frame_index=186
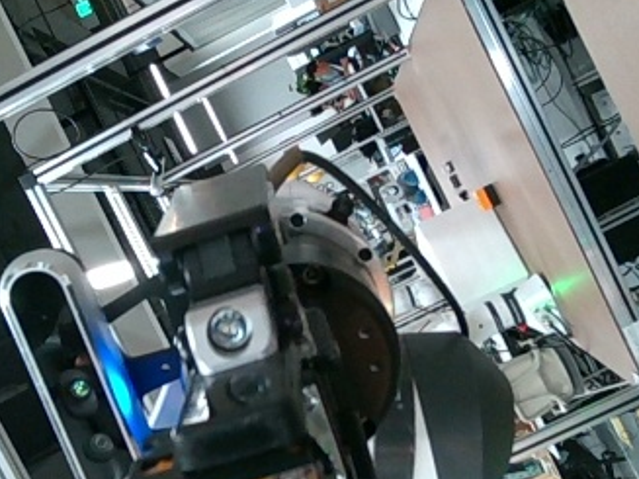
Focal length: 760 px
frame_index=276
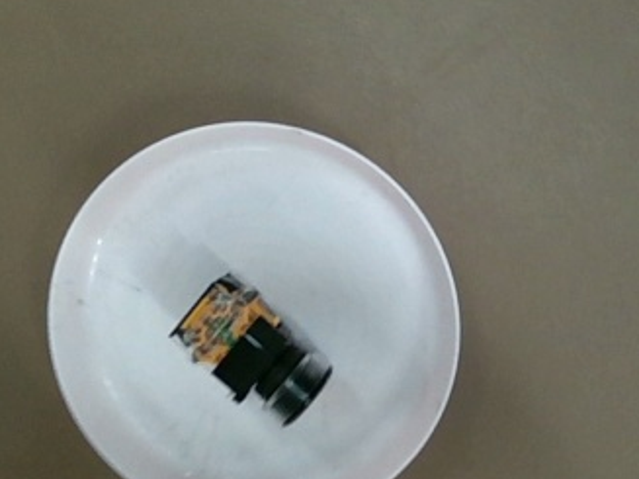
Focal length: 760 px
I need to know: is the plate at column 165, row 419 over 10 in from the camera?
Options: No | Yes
Yes
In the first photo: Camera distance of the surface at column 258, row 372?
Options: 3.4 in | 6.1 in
6.1 in
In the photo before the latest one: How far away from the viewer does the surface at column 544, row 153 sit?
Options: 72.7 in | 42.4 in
72.7 in
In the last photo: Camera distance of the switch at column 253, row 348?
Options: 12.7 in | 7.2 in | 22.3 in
12.7 in
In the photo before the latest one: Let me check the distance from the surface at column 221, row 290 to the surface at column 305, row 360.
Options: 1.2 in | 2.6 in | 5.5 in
1.2 in
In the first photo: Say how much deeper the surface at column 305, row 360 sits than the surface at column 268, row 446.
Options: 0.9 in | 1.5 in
1.5 in
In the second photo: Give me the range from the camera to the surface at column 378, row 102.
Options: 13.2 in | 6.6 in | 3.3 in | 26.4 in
13.2 in
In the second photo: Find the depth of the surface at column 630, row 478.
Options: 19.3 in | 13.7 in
13.7 in
